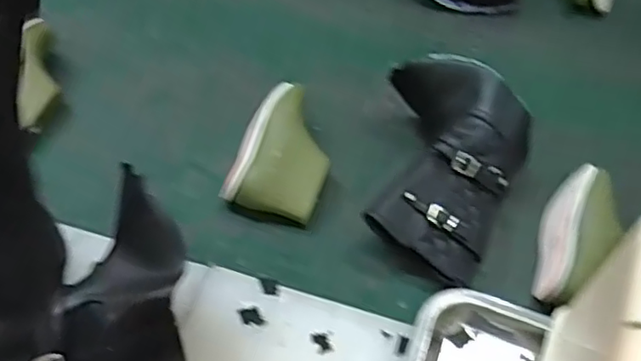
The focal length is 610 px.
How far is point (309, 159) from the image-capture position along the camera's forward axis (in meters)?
0.626

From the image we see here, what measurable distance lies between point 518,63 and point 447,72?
1.367 ft

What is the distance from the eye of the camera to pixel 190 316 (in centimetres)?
49.9

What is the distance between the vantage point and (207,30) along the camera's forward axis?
0.850m

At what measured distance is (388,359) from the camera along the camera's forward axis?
1.567ft

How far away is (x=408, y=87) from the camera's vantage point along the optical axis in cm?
67.5

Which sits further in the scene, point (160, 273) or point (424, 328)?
point (424, 328)

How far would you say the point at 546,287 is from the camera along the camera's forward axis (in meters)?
0.559

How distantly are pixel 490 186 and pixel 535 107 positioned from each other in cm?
46.2

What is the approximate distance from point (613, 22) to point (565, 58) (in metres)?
0.085

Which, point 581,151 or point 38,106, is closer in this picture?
point 38,106

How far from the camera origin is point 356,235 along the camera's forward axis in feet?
2.050

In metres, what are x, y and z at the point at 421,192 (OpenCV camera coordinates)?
(0.097, 0.012, 0.587)

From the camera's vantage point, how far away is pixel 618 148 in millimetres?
984

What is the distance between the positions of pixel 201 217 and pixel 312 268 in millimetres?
124

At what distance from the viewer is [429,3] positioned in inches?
35.99

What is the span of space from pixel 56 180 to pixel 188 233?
15.9 centimetres

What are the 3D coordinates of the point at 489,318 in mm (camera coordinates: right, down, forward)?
(135, 111, 488)

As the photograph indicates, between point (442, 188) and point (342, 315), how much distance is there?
17.1 centimetres

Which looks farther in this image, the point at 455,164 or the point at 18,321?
the point at 455,164

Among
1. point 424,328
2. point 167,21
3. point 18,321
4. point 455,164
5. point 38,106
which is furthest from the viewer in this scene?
point 167,21

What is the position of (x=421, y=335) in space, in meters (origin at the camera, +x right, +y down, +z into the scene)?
(0.078, 0.120, 0.474)

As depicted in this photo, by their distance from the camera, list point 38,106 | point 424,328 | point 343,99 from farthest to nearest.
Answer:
point 343,99
point 38,106
point 424,328
